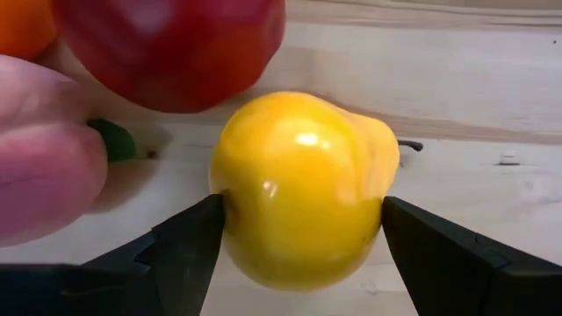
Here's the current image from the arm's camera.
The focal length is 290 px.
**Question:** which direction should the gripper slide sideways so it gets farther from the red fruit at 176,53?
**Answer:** Right

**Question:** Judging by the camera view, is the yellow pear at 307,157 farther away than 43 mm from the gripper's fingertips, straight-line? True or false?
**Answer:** False

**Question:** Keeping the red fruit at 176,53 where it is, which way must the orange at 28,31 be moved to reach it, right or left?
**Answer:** Right

